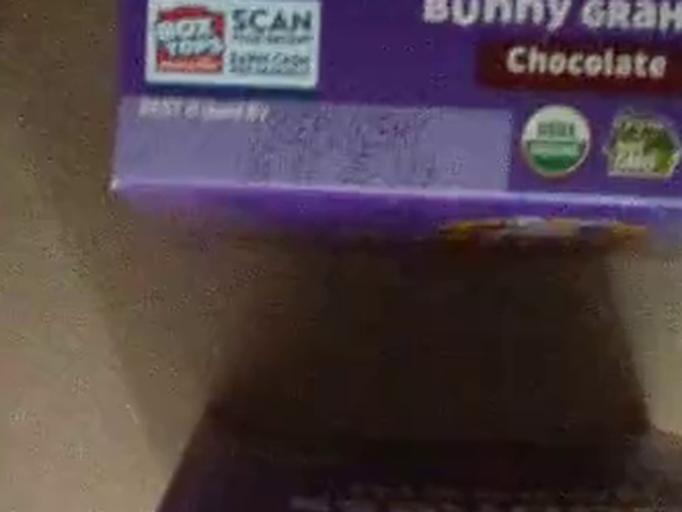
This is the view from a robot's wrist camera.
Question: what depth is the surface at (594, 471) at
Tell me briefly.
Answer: Maybe 29.8 centimetres.

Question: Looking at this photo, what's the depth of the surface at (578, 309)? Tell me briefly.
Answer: The surface at (578, 309) sits about 38.3 centimetres away.

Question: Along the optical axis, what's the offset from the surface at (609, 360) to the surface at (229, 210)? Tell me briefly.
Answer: I'd say -16.6 centimetres.

